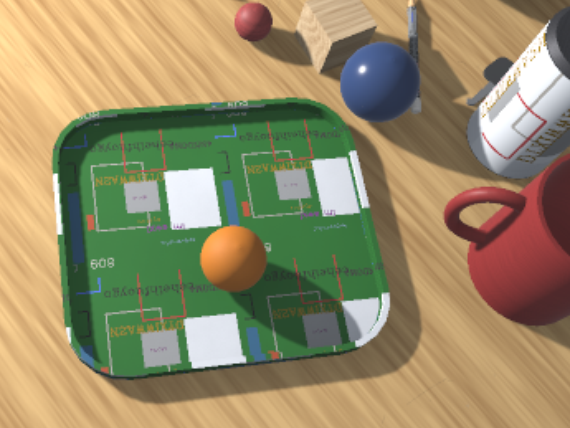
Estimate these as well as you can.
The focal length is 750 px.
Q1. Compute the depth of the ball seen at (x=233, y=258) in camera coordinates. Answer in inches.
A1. Roughly 18.2 in

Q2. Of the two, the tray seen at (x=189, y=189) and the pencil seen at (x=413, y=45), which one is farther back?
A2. The pencil

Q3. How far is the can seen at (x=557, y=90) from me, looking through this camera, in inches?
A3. Roughly 19.1 in

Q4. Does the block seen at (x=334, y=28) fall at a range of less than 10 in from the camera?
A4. No

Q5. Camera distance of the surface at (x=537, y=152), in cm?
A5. Roughly 54.0 cm

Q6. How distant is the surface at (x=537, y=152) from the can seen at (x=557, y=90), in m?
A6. Roughly 0.065 m

